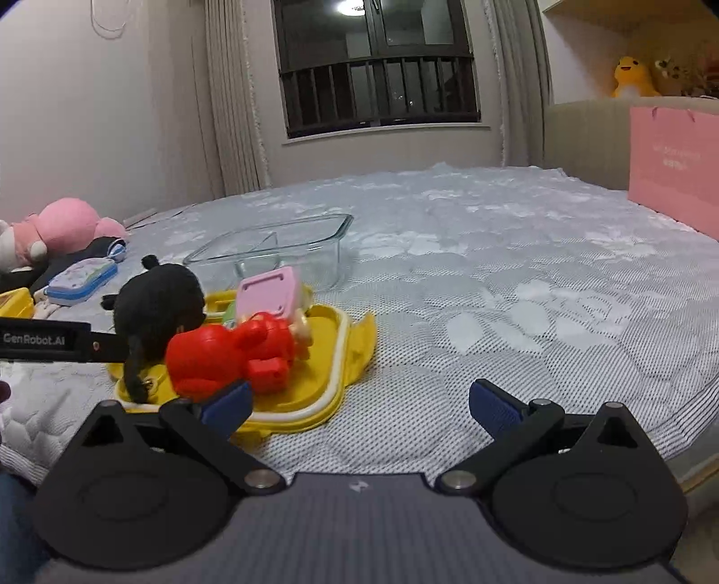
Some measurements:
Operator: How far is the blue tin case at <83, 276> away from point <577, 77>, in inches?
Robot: 79.6in
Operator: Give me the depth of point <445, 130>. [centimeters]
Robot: 200.9cm
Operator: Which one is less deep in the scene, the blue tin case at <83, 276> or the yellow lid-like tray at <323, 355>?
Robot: the yellow lid-like tray
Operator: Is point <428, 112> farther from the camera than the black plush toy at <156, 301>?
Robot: yep
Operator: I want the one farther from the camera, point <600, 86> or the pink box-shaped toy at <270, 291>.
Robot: point <600, 86>
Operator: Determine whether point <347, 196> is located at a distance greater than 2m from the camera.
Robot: nope
